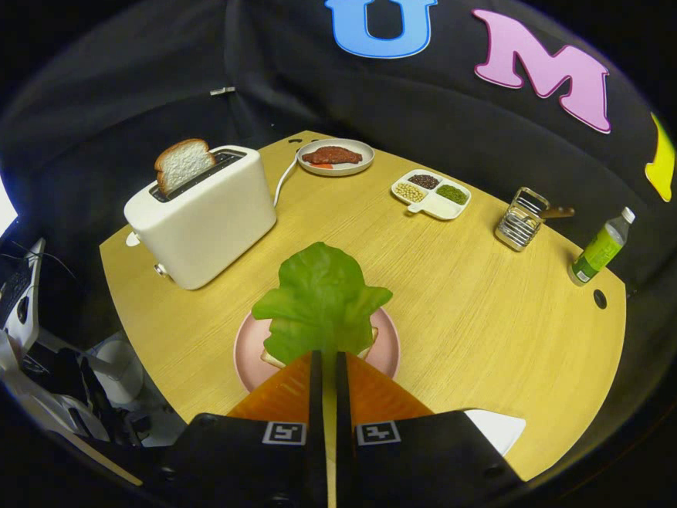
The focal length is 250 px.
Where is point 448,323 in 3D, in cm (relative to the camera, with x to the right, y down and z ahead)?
(15.3, 10.9, 31.5)

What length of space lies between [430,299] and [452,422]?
29.8 cm

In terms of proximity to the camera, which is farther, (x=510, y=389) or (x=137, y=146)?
(x=137, y=146)

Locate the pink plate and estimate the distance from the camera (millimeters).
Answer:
(248, 347), 274 millimeters

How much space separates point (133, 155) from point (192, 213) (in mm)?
736

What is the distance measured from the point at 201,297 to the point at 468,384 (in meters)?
0.40

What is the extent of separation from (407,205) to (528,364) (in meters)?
0.40

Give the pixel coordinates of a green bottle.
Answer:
[600,248]

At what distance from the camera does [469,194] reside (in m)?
0.50

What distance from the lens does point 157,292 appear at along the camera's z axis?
344 mm

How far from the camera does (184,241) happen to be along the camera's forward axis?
0.28 m

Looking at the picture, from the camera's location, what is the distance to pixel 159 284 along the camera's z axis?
354mm

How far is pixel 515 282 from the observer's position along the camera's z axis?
1.169 feet

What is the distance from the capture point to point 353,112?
653mm

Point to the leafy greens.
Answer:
(322, 303)

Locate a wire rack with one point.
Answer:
(522, 218)

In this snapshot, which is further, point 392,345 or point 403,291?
point 403,291

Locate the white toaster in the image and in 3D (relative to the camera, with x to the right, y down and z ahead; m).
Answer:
(203, 218), at (-0.173, -0.054, 0.291)

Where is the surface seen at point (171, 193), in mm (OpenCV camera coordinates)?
(-211, -89, 263)

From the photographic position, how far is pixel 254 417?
0.07 meters

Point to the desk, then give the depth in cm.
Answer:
(465, 332), 30.4 cm

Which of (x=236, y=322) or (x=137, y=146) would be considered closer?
(x=236, y=322)

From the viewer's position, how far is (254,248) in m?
0.41
